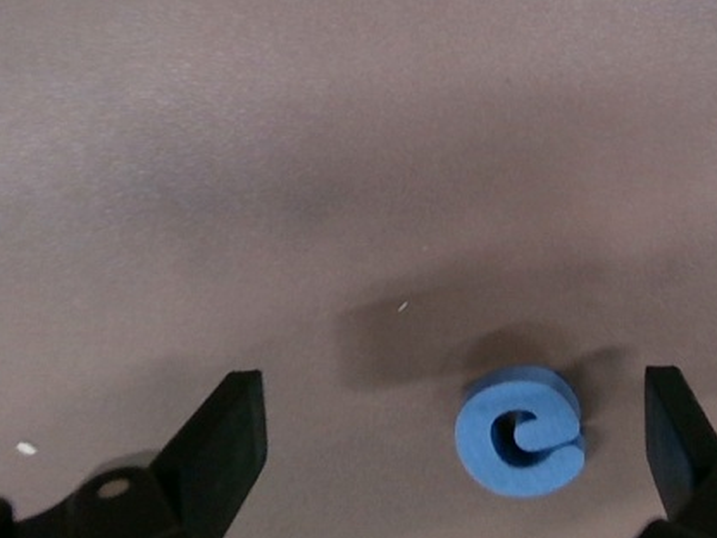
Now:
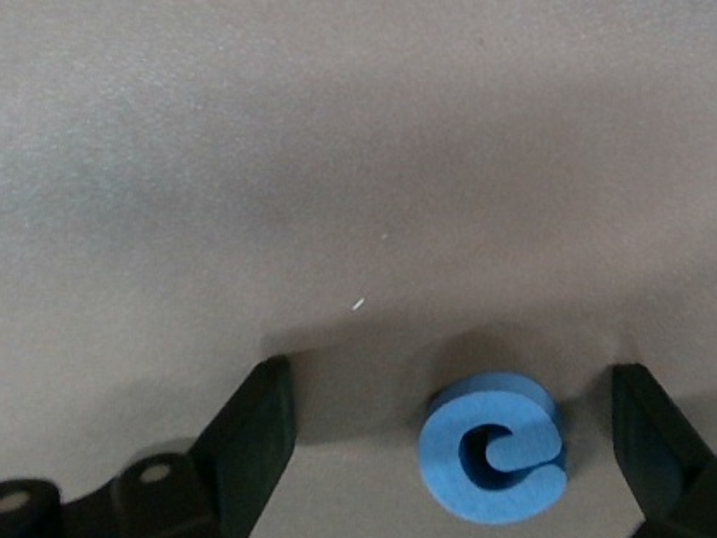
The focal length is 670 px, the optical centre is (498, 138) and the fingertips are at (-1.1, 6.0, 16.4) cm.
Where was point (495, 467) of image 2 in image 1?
[522, 447]
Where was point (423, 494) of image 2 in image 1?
[459, 470]
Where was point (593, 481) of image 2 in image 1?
[609, 460]
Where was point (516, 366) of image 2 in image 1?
[538, 357]
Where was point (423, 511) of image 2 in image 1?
[459, 484]
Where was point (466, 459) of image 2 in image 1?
[496, 440]
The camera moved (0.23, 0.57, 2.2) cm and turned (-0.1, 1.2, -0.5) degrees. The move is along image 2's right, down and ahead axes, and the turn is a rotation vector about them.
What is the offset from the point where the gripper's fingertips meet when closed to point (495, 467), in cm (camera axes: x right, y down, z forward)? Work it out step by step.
Match in image 1: (522, 447)
Lens distortion: small
Without the rotation = (522, 447) rotated by (0.1, -1.2, 0.5) degrees = (505, 446)
Shift in y = 446 - 467 = -21 px
Pixels from centre = 446 - 138 = 308 px
Depth = (focal length · move down - pixels from centre · move ahead) / shift = (670 · 0.57 - 308 · 2.2) / (-21) = (381.9 - 677.6) / (-21) = -295.7 / (-21) = 14.1 cm
Right of the camera = (x - centre x) · depth / focal length = (495 - 498) · 14.1 / 670 = -0.1 cm
Down from the camera = (y - centre y) · depth / focal length = (467 - 138) · 14.1 / 670 = 6.9 cm
Offset = (right, down, depth) - fingertips = (-0.1, 6.9, 14.1) - (-1.1, 6.0, 16.4) = (1.0, 0.9, -2.3) cm
Is that point where the fingertips would close? yes
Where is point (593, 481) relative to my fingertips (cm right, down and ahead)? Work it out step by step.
Match in image 1: (609, 460)
Lens distortion: small
Without the rotation = (609, 460) rotated by (0.1, -1.2, 0.5) degrees = (592, 458)
Shift in y = 458 - 481 = -23 px
Pixels from centre = 458 - 138 = 320 px
Depth = (focal length · move down - pixels from centre · move ahead) / shift = (670 · 0.57 - 320 · 2.2) / (-23) = (381.9 - 704) / (-23) = -322.1 / (-23) = 14.0 cm
Right of the camera = (x - centre x) · depth / focal length = (593 - 498) · 14.0 / 670 = 2.0 cm
Down from the camera = (y - centre y) · depth / focal length = (481 - 138) · 14.0 / 670 = 7.2 cm
Offset = (right, down, depth) - fingertips = (2.0, 7.2, 14.0) - (-1.1, 6.0, 16.4) = (3.1, 1.2, -2.4) cm
Is that point where the fingertips would close? maybe
